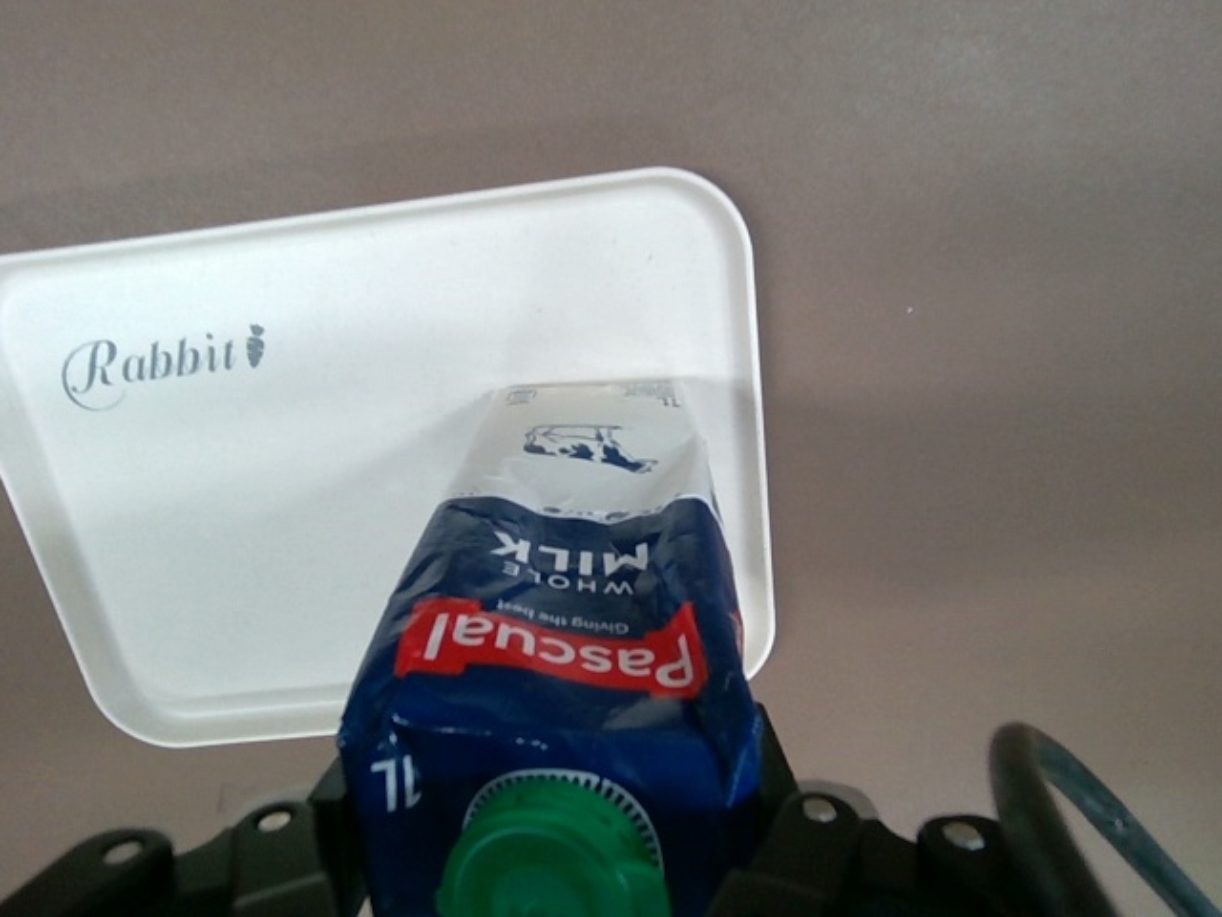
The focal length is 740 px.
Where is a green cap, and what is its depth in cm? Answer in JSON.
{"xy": [547, 860], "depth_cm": 10.2}
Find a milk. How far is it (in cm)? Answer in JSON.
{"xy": [554, 631], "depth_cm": 12.9}
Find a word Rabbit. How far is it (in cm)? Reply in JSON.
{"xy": [153, 363], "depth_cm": 28.5}
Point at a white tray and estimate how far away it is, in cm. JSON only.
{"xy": [249, 497], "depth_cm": 30.2}
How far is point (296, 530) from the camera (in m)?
0.31
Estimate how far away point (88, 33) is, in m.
0.26
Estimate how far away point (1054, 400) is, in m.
0.29
